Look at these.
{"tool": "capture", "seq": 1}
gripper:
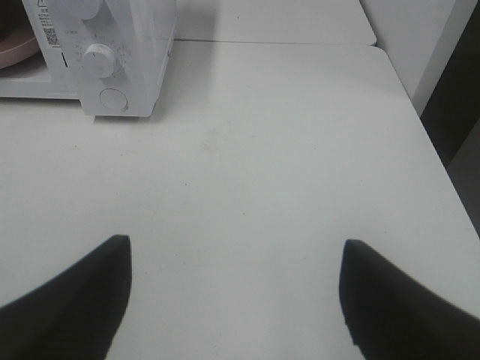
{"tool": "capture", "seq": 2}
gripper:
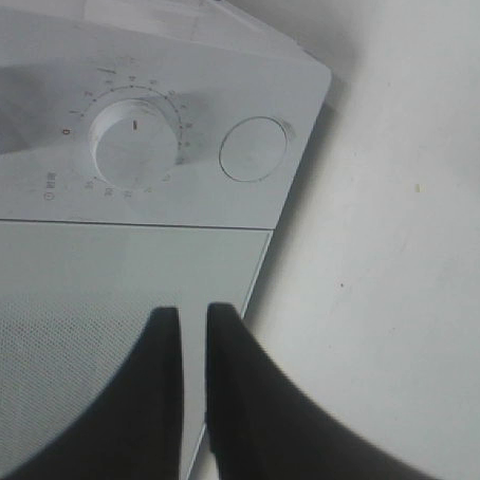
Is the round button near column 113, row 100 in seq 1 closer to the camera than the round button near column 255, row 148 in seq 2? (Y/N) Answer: N
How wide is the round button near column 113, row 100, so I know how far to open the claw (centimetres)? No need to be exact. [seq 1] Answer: 3
